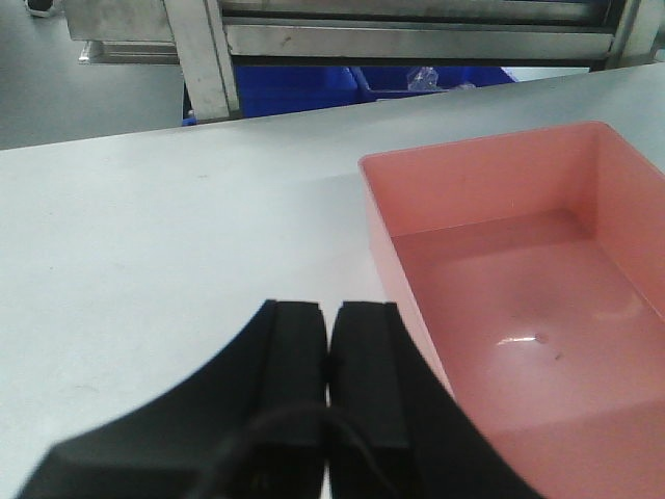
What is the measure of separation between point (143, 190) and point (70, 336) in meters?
0.18

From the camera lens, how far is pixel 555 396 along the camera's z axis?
37.3 cm

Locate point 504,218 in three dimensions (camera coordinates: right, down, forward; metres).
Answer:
(0.179, -0.008, 0.502)

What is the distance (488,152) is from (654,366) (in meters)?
0.21

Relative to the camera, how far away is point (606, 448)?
0.34m

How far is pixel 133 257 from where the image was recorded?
0.48 metres

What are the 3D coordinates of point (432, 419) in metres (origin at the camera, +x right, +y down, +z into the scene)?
(0.016, 0.028, 0.076)

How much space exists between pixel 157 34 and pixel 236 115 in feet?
0.41

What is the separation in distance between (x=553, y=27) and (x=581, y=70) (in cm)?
9.2

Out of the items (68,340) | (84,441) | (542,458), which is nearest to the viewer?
(84,441)

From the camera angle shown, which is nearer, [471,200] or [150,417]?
[150,417]

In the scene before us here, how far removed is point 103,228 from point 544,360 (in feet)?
1.36

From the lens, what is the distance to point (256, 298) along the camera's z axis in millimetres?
448

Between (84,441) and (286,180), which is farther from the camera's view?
(286,180)

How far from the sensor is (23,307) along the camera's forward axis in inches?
17.60

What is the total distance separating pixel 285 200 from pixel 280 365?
1.480 ft

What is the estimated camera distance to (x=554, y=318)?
421mm

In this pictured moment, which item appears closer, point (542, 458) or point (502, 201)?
point (542, 458)

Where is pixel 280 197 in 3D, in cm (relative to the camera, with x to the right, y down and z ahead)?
(-4.3, -3.1, 53.9)

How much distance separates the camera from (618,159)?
43.8cm

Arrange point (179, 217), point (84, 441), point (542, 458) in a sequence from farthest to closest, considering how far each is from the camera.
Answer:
point (179, 217) → point (542, 458) → point (84, 441)

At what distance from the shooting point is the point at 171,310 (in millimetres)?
442

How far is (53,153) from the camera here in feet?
1.95
